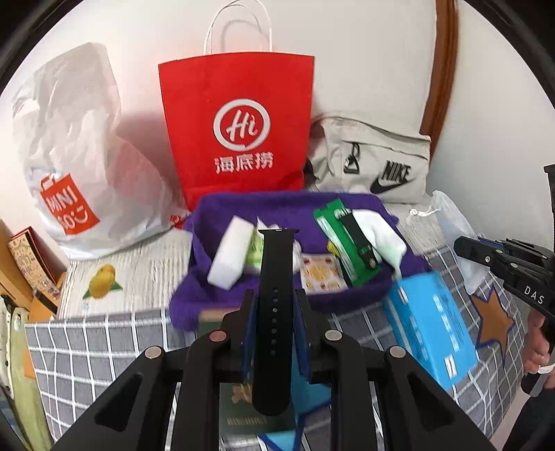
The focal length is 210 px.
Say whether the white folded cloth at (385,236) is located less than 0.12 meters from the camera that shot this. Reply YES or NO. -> NO
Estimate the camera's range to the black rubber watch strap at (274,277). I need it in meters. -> 0.132 meters
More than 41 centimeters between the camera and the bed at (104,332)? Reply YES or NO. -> NO
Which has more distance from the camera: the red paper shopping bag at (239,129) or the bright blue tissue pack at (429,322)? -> The red paper shopping bag
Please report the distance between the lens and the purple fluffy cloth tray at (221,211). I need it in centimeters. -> 35.9 centimeters
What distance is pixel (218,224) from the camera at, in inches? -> 13.7 inches
